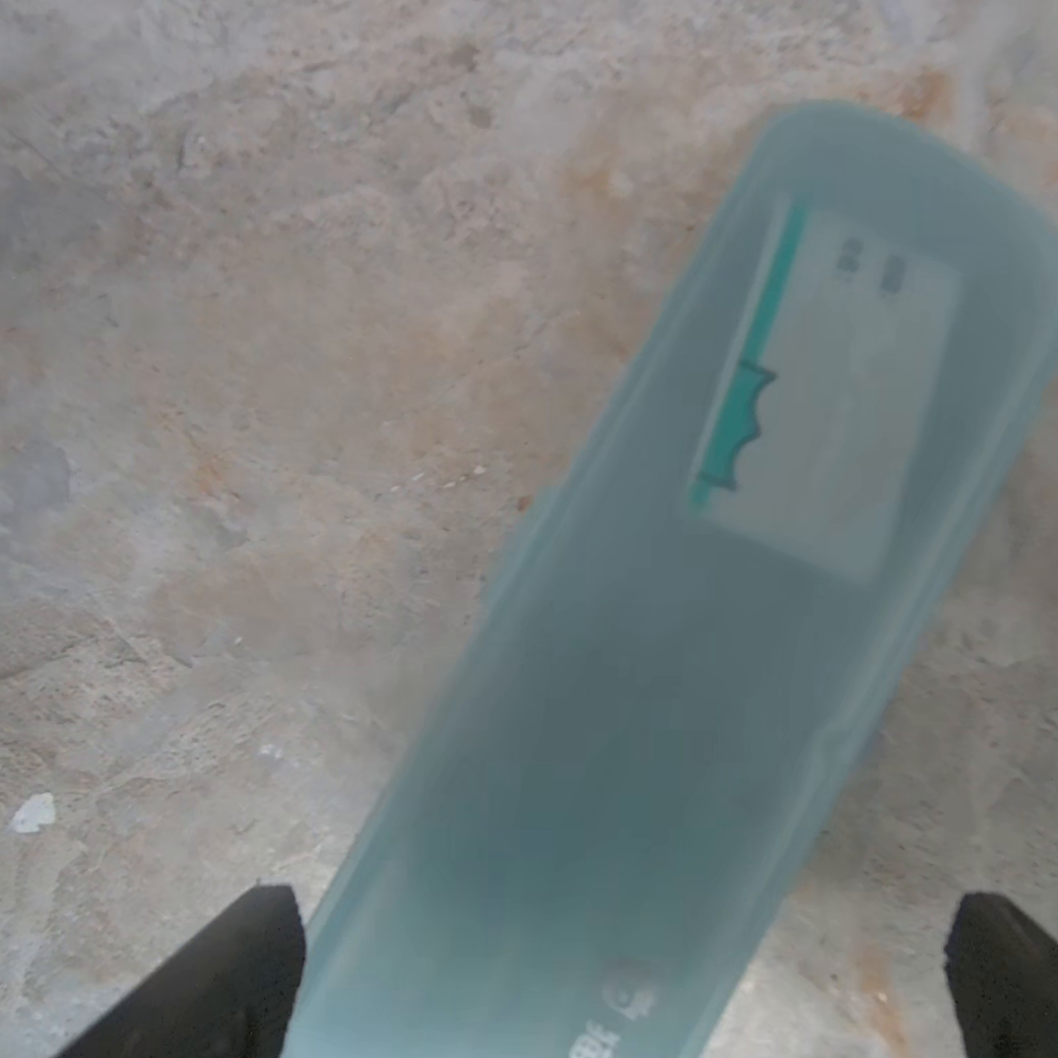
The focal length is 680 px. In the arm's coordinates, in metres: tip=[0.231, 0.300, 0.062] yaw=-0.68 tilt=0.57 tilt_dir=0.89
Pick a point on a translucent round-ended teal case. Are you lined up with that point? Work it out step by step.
Translucent round-ended teal case: pixel (566, 877)
Going straight down, the gripper lands at: (630, 826)
Error right in the image ≈ -0.012 m
Error up in the image ≈ -0.009 m
Image right, in the arm's axes = (cos(yaw), sin(yaw)) = (cos(-0.68), sin(-0.68)) = (0.778, -0.629)
Image up, in the arm's axes = (-sin(yaw), cos(yaw)) = (0.629, 0.778)
Move = error right · image right + error up · image up = -0.012 · (0.778, -0.629) + (-0.009) · (0.629, 0.778) = (-0.015, 0.001) m
New position = tip + move = (0.231, 0.300) + (-0.015, 0.001) = (0.216, 0.301) m
Length of the move = √((-0.015)² + 0.001²) = 0.015 m
Lined up (within 0.02 m)? 0.015 < 0.02, so yes
